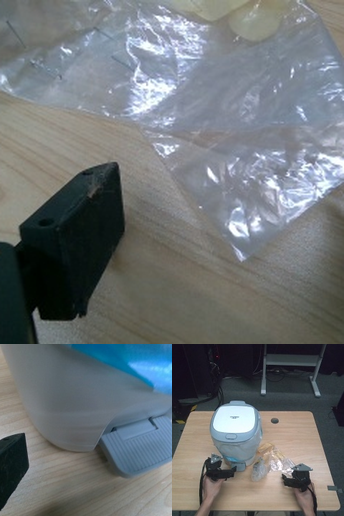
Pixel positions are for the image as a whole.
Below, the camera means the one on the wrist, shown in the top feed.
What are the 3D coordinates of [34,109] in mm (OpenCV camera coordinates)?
(-54, -25, 133)

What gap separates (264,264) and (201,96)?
0.07m

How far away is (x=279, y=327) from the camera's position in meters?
0.09

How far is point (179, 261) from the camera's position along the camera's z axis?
0.10m

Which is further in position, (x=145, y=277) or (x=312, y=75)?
(x=312, y=75)

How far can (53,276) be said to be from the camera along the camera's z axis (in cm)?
6.5

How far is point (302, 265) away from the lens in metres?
0.09

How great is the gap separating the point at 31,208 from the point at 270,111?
0.308 ft

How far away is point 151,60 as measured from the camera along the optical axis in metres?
0.14

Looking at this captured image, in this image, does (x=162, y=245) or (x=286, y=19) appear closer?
(x=162, y=245)

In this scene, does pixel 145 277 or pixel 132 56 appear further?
pixel 132 56

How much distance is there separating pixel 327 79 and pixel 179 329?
4.32 inches

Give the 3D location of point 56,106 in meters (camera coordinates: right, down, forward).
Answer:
(-0.046, -0.026, 0.133)

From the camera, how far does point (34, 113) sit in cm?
13.2

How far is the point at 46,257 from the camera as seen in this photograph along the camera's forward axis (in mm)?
64

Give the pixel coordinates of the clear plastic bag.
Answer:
[247, 135]

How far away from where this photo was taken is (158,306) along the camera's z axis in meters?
0.09

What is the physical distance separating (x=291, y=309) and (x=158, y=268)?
0.04m
